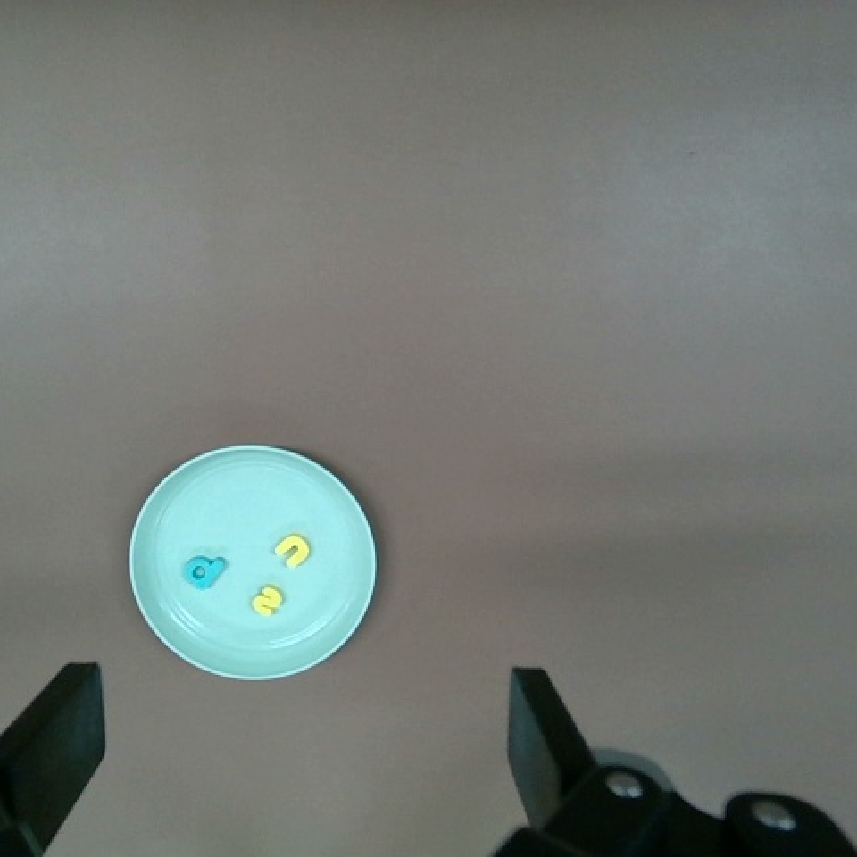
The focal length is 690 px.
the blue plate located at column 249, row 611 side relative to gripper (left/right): Left.
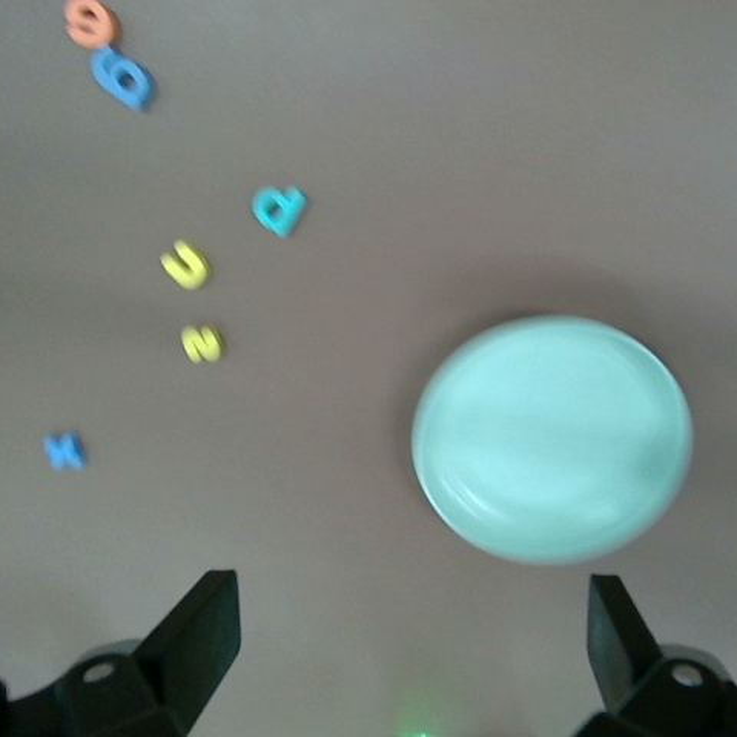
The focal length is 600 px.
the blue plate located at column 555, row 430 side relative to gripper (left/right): Right.
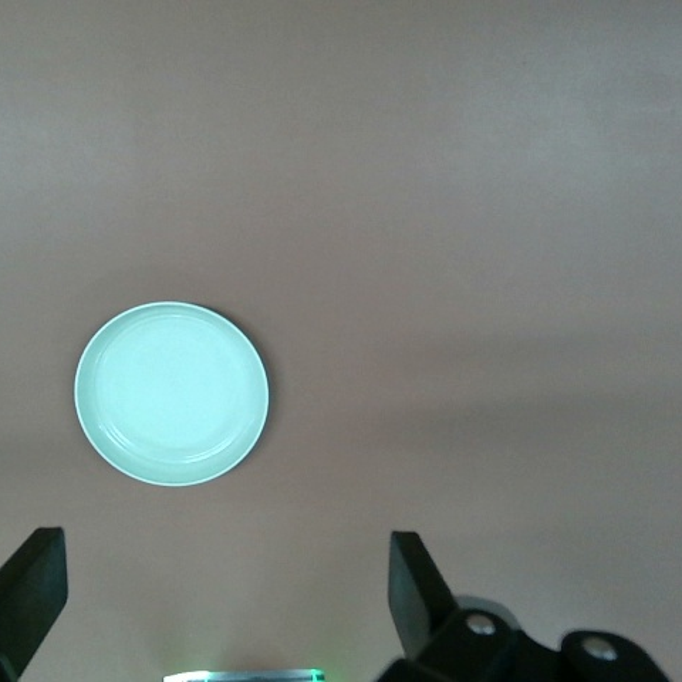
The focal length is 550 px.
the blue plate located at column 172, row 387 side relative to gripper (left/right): Left.
